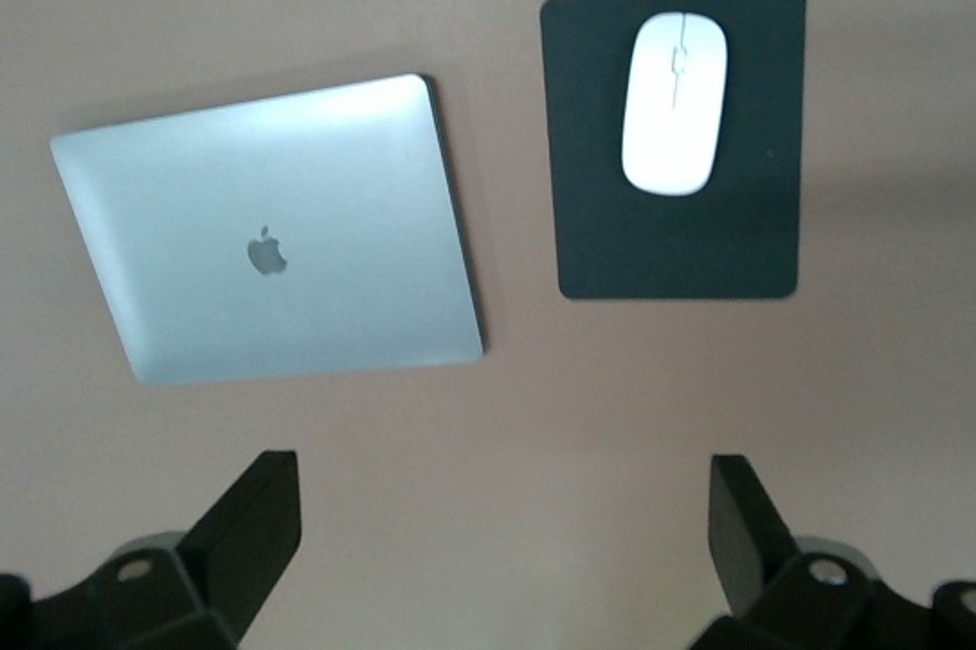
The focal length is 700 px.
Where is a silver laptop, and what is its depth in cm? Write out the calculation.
Pixel: (272, 236)
Edges: (242, 104), (289, 374)
Size in pixels = sqrt((289 - 242)^2 + (374 - 104)^2) = 274 px
Physical size ≈ 21.2 cm
Distance from the camera = focal length * physical size / size in pixels = 700 * 21.2 / 274 = 54.2 cm
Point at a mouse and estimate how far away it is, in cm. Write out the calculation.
Pixel: (676, 90)
Edges: (662, 195), (686, 13)
Size in pixels = sqrt((686 - 662)^2 + (195 - 13)^2) = 184 px
Physical size ≈ 11.4 cm
Distance from the camera = focal length * physical size / size in pixels = 700 * 11.4 / 184 = 43.4 cm
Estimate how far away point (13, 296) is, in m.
0.58
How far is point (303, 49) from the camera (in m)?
0.48
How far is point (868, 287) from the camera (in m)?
0.47
